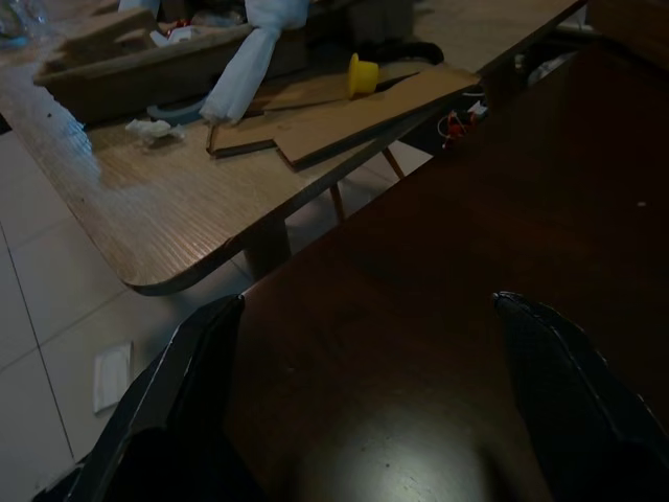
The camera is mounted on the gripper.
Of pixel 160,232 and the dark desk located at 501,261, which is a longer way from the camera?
pixel 160,232
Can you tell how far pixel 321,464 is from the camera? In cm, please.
It's 15 centimeters away.
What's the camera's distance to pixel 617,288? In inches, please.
Maybe 7 inches.
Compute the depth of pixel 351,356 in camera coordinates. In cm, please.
Looks like 18 centimeters.
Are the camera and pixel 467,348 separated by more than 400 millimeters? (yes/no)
No
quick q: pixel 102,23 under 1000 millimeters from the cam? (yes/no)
Yes
